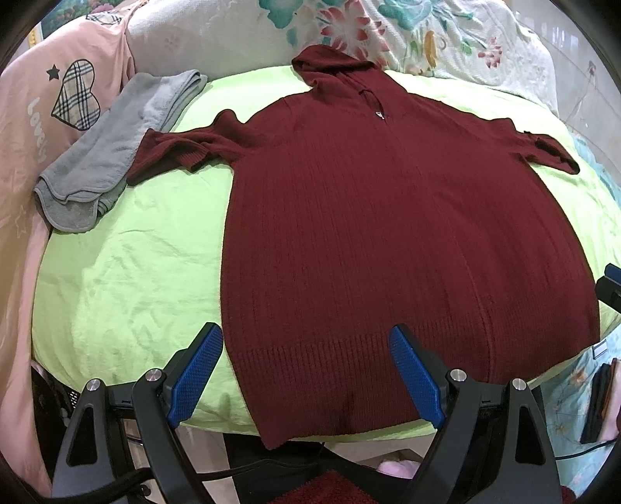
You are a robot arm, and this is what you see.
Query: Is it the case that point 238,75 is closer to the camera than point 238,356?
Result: nope
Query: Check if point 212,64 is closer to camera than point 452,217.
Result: nope
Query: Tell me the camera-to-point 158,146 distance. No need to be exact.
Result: Estimated at 32 cm.
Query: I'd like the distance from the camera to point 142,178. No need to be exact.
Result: About 33 cm.
